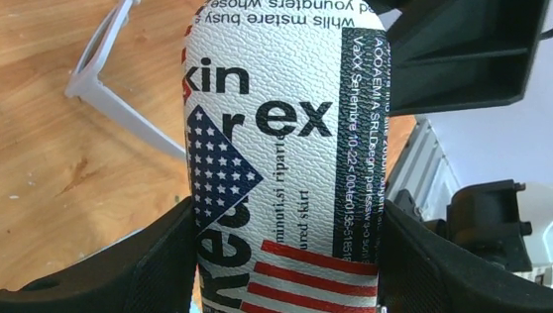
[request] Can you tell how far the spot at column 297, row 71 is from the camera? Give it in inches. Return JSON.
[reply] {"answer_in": 4.5}
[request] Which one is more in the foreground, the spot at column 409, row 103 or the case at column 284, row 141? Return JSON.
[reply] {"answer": "case at column 284, row 141"}
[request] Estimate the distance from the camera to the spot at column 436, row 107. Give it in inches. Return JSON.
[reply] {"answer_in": 6.9}
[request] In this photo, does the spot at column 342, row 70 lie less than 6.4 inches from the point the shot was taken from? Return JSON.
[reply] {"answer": true}
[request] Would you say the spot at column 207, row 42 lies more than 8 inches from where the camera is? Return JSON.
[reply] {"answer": false}
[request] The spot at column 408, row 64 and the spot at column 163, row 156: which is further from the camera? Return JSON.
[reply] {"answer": "spot at column 163, row 156"}
